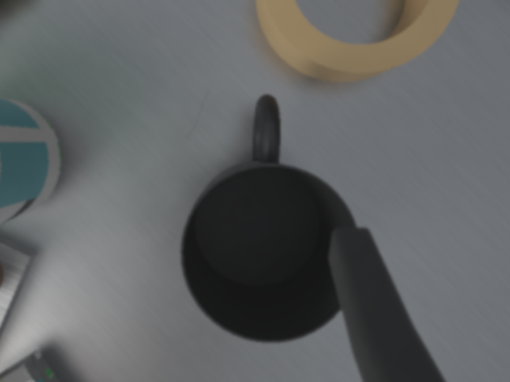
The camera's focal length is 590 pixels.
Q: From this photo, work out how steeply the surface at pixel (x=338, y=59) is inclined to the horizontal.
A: 0°
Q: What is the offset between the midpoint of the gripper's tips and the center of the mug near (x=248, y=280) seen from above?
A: 0.051 m
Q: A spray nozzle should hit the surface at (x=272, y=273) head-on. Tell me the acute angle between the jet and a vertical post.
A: 0°
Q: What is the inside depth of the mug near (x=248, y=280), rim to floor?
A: 0.094 m
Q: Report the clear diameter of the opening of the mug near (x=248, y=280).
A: 0.078 m
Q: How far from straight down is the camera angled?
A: 6°
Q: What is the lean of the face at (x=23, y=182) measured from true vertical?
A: 0°
